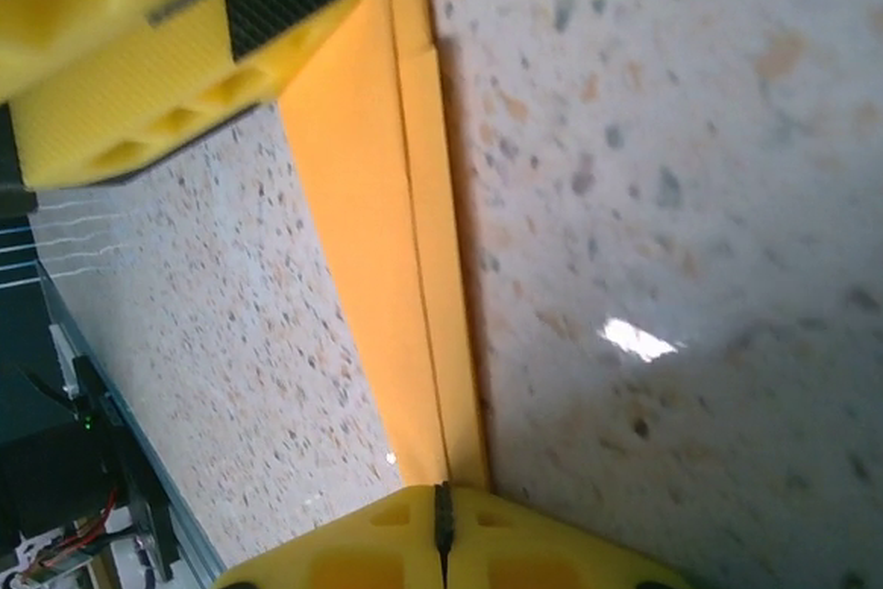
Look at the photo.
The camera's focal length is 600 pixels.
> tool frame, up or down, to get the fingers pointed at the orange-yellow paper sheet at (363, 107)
up
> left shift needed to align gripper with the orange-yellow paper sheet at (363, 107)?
Yes.
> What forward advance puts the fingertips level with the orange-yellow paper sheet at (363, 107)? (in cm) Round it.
2
